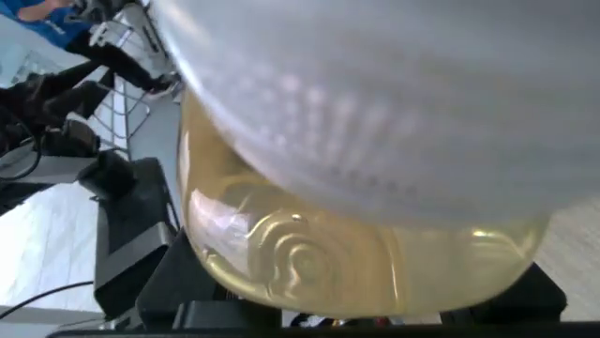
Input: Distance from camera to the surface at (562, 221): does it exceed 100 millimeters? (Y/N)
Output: Y
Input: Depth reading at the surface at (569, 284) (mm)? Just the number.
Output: 248
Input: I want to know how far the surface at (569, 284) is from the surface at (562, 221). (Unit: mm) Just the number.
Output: 55
